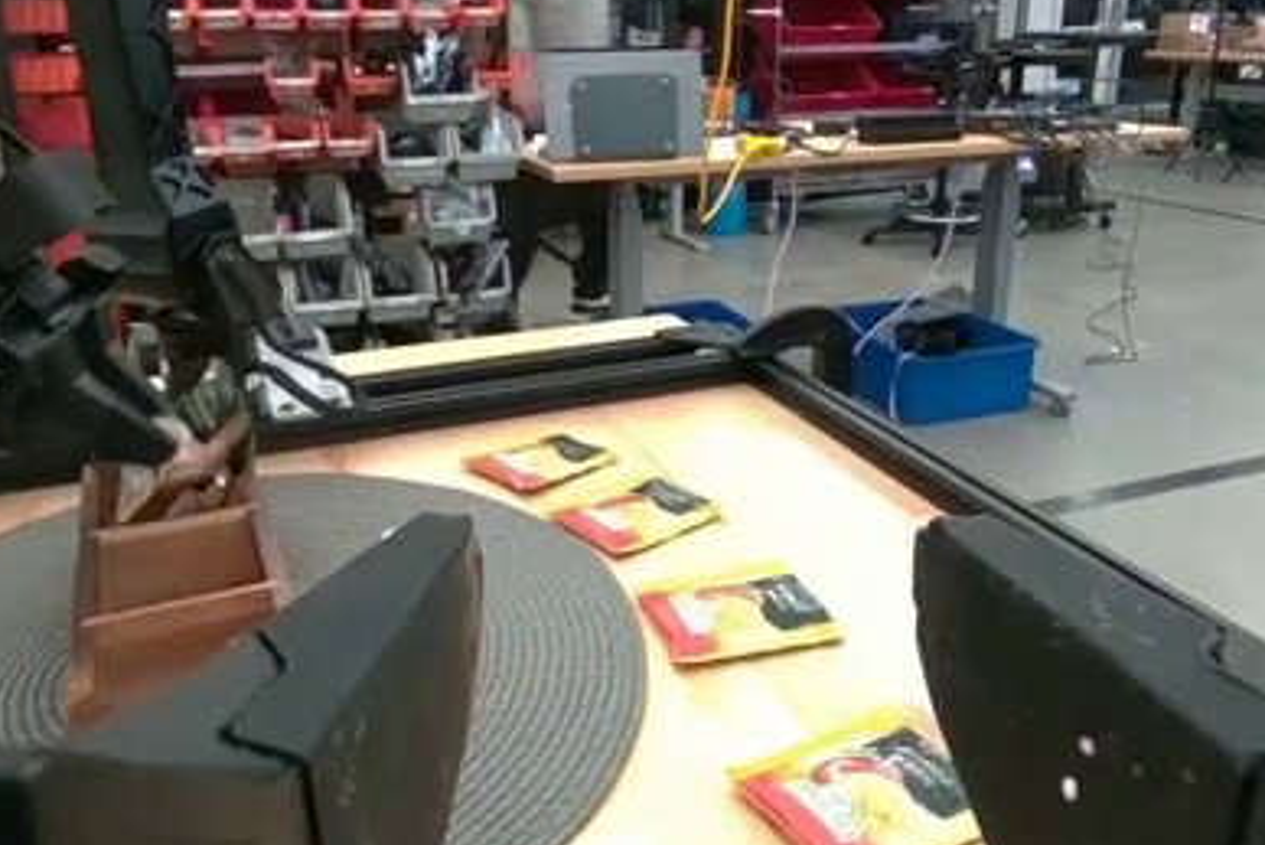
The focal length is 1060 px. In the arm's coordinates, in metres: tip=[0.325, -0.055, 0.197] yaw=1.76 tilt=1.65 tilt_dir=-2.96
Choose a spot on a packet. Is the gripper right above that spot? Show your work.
Packet: at (862, 794)
Spot straight below the gripper: below the picture
Gap right in the picture ≈ 0.073 m
Gap up in the picture ≈ 0.202 m
Picture right, in the arm's axes = (cos(yaw), sin(yaw)) = (cos(1.76), sin(1.76)) = (-0.188, 0.982)
Picture up, in the arm's axes = (-sin(yaw), cos(yaw)) = (-0.982, -0.188)
Move = gap right × picture right + gap up × picture up = 0.073 × (-0.188, 0.982) + 0.202 × (-0.982, -0.188) = (-0.212, 0.034) m
Goal = tip + move = (0.325, -0.055) + (-0.212, 0.034) = (0.113, -0.021) m
Length of the move = √((-0.212)² + 0.034²) = 0.215 m
Lined up (within 0.02 m)? 0.215 ≥ 0.02, so no
